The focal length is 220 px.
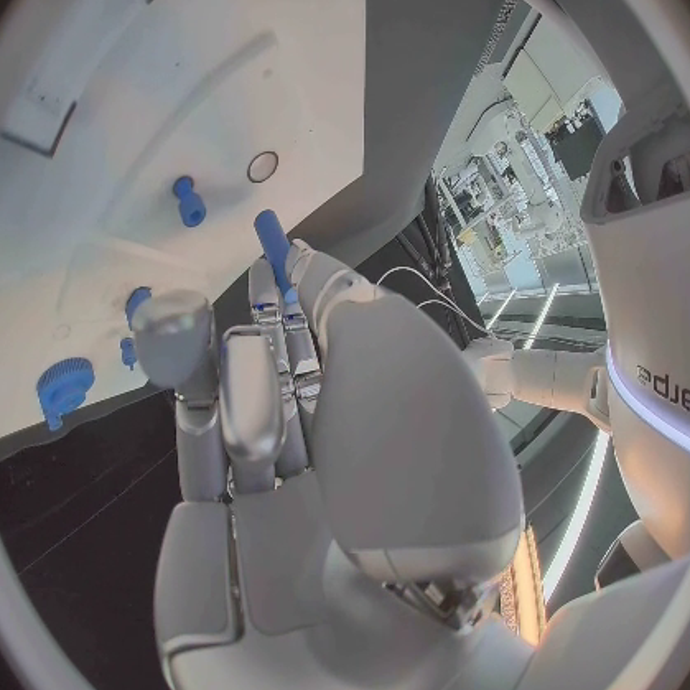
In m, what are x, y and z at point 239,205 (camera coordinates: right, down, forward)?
(-0.073, -0.077, 0.132)

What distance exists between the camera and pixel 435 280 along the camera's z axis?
63.8cm

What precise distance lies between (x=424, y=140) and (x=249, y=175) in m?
0.217

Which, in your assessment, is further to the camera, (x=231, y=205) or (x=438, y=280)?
(x=438, y=280)

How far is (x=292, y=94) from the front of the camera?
0.284 ft

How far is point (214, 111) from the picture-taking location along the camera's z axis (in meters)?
0.068

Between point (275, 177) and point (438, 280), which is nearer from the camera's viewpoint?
point (275, 177)

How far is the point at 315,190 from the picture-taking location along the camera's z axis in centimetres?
18.2

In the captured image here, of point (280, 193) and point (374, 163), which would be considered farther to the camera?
point (374, 163)

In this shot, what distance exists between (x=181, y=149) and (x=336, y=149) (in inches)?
4.60

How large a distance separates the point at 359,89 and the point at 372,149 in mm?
75

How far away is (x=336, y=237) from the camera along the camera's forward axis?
32.9cm

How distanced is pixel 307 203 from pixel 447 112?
0.595ft

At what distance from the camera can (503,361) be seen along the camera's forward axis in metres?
0.375

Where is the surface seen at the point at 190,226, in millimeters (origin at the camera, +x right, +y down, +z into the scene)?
(-78, -47, 90)

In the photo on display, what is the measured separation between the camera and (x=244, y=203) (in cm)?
13.4

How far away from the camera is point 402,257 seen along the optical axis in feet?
2.098
